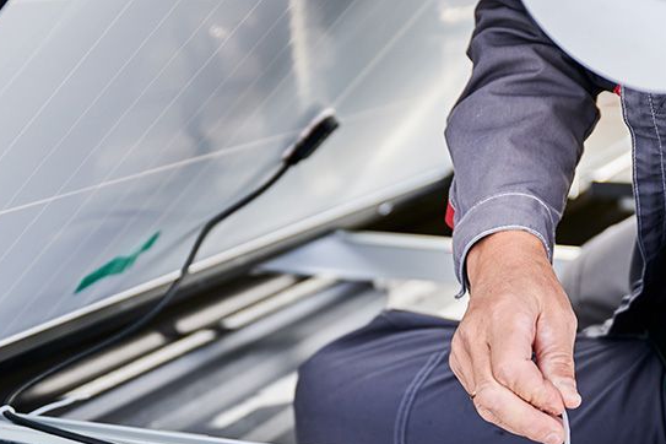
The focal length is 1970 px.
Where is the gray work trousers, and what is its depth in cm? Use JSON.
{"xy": [443, 418], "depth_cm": 189.4}
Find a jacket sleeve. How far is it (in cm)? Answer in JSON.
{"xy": [515, 128], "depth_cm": 172.5}
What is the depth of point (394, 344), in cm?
197.3
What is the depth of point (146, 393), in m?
2.28
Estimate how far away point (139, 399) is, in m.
2.26
